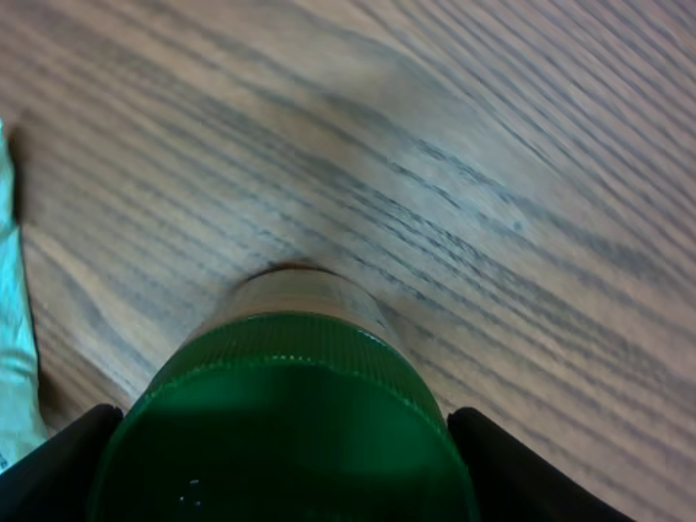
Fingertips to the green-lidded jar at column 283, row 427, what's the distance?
0.024 m from the fingertips.
